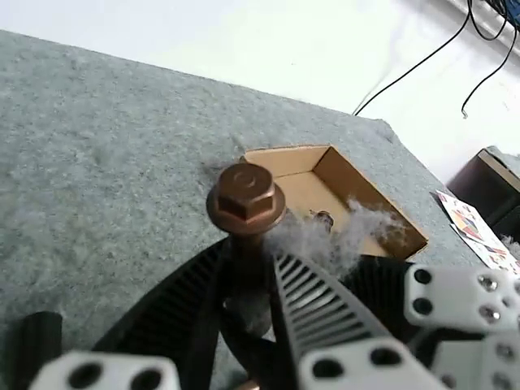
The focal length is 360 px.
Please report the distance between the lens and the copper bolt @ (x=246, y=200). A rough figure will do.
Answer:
10 cm
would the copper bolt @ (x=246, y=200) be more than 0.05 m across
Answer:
no
